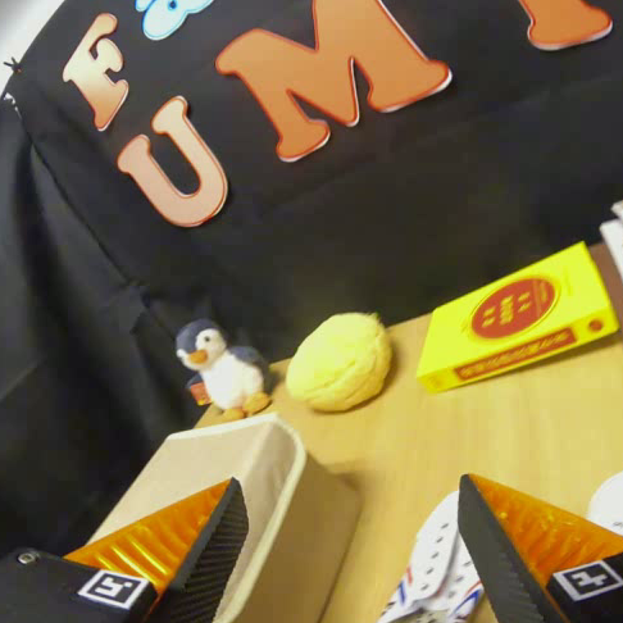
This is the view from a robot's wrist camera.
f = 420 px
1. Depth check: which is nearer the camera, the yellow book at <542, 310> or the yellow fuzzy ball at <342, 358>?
Of the two, the yellow book at <542, 310> and the yellow fuzzy ball at <342, 358>, the one nearest the camera is the yellow book.
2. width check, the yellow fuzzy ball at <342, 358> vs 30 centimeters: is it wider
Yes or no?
no
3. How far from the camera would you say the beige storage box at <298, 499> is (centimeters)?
From the lens, the beige storage box at <298, 499> is about 31.6 centimeters away.
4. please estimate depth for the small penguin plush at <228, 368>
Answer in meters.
The distance between the lens and the small penguin plush at <228, 368> is 0.742 meters.
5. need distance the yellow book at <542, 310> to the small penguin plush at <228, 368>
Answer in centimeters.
The real-world distance between the yellow book at <542, 310> and the small penguin plush at <228, 368> is approximately 54.0 centimeters.
